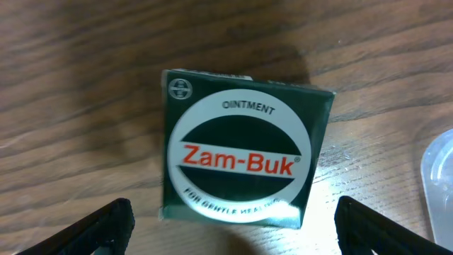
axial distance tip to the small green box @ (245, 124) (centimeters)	0.7
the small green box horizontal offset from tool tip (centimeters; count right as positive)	+0.7
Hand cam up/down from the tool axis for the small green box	up
